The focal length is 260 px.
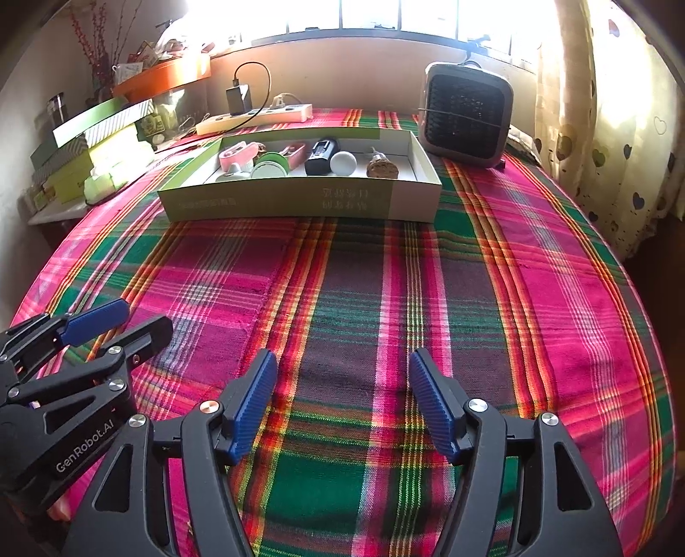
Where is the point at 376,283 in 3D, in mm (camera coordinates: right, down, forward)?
(21, -3, 159)

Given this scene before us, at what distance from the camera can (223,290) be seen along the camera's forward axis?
15.7 cm

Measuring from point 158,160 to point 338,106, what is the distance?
442mm

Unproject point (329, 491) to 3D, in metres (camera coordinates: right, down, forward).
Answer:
(-0.004, 0.083, 0.084)

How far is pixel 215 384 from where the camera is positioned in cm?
11.6

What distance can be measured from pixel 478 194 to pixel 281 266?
21.1 centimetres

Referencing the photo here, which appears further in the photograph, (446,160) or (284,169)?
(446,160)

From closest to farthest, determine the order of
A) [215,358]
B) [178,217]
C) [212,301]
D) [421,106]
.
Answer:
1. [215,358]
2. [212,301]
3. [178,217]
4. [421,106]

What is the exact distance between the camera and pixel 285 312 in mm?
146

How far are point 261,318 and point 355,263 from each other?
0.069 m

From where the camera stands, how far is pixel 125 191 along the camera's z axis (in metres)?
0.294

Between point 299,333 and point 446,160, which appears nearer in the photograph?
point 299,333

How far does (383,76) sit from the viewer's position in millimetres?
479

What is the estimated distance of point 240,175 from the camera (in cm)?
21.9

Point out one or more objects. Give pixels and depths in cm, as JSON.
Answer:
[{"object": "green-and-white spool", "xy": [270, 165], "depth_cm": 20.3}, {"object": "shallow green-and-white cardboard box", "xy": [300, 200], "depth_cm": 19.1}, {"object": "brown cork-like stopper", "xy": [382, 168], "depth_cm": 22.0}, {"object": "white ball", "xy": [343, 163], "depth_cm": 23.8}]

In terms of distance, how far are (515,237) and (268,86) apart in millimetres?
682

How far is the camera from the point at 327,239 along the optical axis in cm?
18.6

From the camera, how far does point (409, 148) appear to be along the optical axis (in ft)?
0.907
